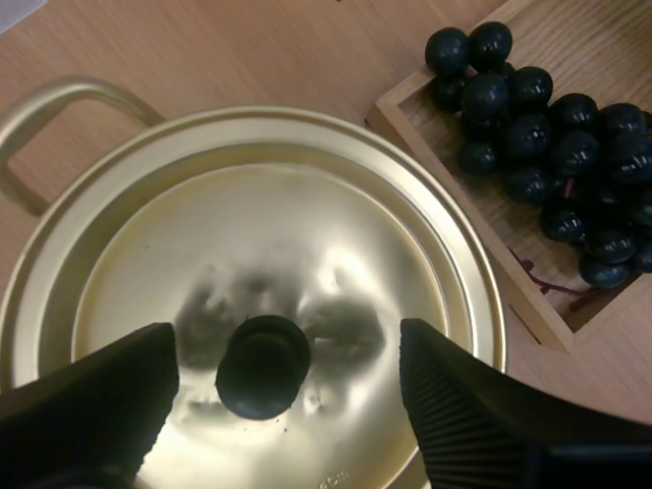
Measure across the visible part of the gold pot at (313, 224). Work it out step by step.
Real span ≈ 16.2 cm
Opposite edges: (9, 283), (494, 283)
Span in pixels = 494 − 9 = 485 px
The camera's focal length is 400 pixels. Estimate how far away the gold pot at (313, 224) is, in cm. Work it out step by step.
Distance from the camera = focal length × real span ÷ span in pixels = 400 × 16.2 ÷ 485 = 13.4 cm
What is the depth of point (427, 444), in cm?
9.7
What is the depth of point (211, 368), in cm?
13.2
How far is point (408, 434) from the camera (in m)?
0.14
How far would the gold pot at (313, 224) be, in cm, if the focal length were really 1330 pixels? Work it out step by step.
Distance from the camera = focal length × real span ÷ span in pixels = 1330 × 16.2 ÷ 485 = 44.4 cm
